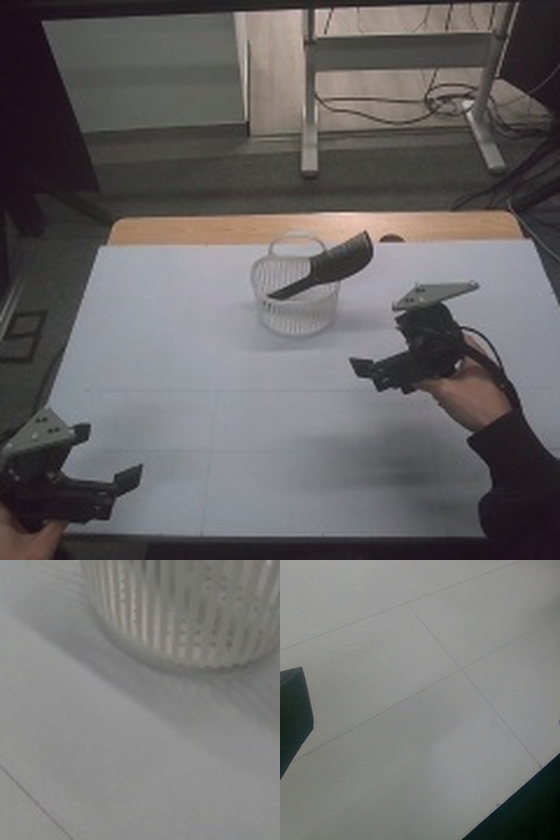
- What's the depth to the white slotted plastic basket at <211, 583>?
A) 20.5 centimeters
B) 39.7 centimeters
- A
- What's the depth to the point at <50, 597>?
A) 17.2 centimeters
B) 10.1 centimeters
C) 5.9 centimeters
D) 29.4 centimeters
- D
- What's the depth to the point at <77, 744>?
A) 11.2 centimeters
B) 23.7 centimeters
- B
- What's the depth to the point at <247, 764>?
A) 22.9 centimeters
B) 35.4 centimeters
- A
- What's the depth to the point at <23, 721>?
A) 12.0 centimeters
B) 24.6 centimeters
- B
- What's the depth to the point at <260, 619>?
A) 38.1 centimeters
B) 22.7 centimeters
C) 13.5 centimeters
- B
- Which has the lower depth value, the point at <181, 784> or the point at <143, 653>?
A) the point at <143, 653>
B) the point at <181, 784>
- B
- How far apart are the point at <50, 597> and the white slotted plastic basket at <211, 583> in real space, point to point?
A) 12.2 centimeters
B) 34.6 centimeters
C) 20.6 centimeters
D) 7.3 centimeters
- A
